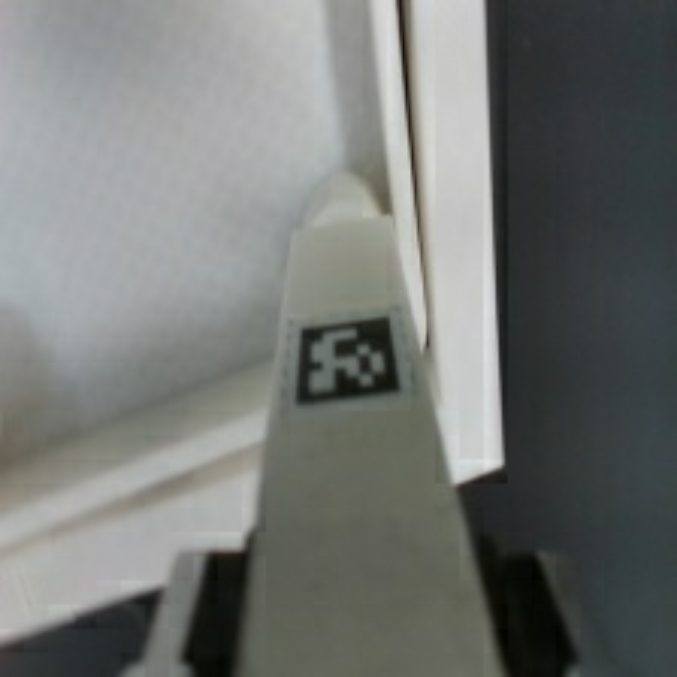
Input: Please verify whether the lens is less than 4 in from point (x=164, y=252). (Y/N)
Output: N.
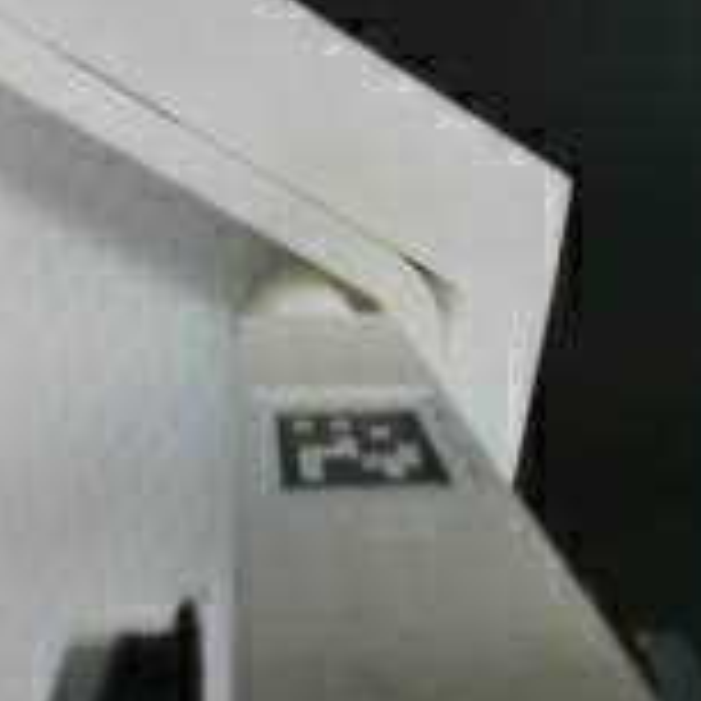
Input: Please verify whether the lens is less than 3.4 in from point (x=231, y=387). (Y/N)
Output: N.
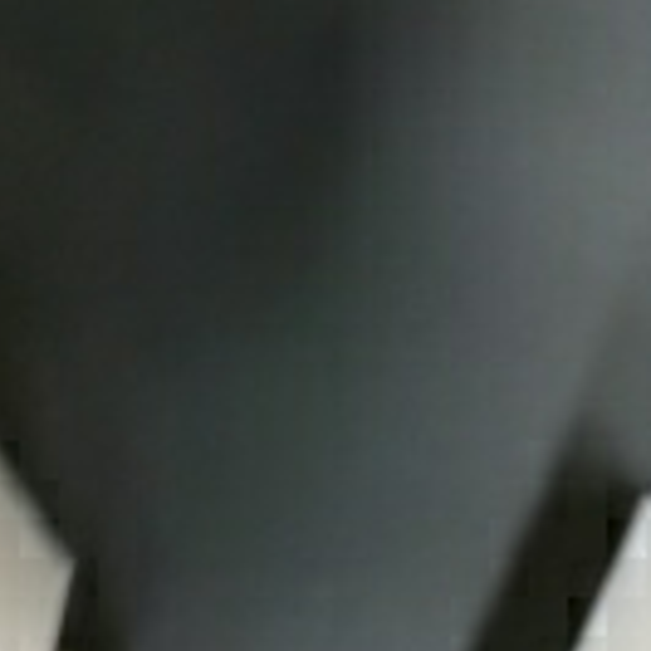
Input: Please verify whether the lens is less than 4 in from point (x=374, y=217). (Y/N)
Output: N.
